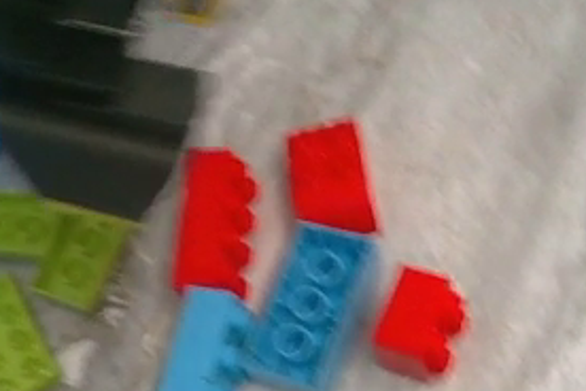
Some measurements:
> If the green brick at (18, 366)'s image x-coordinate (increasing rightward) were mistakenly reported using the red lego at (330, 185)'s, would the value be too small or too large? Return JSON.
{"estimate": "too large"}
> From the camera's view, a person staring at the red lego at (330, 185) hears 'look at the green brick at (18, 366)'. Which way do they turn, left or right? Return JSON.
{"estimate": "left"}
